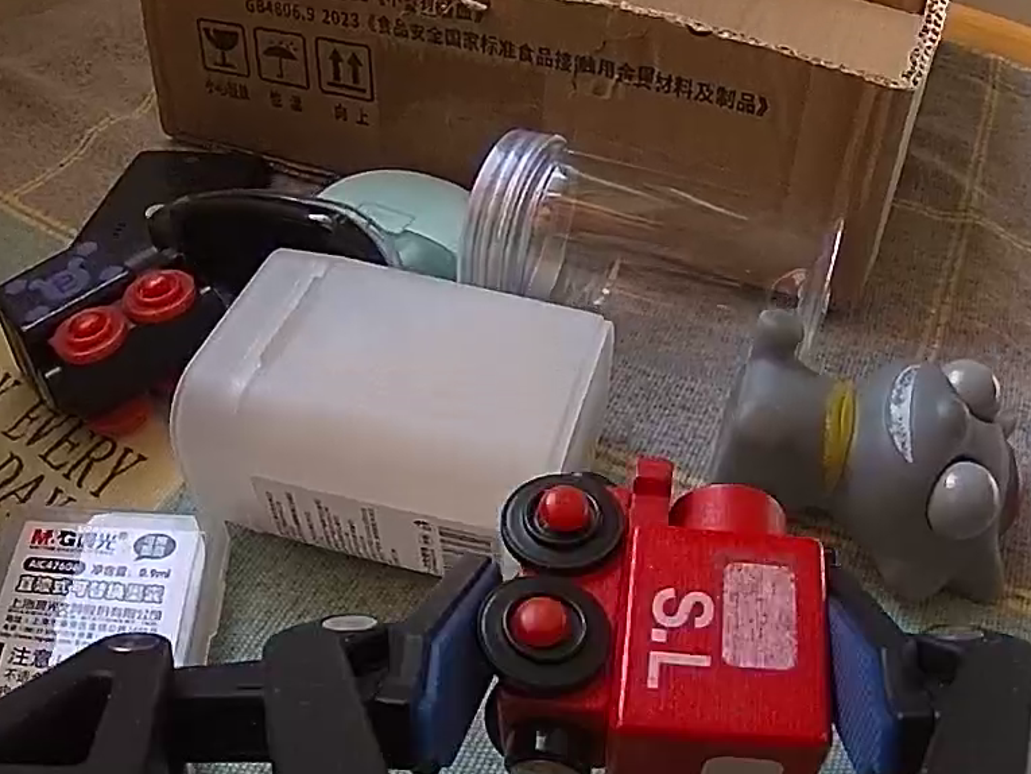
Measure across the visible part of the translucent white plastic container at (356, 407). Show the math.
Physical size ≈ 6.4 cm
Edge pixels: (355, 555), (418, 273)
Apparent size = √((418 - 355)² + (555 - 273)²) = 289 px
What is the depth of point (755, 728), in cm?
10.7
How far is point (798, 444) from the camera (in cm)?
20.6
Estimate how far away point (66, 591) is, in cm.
18.2
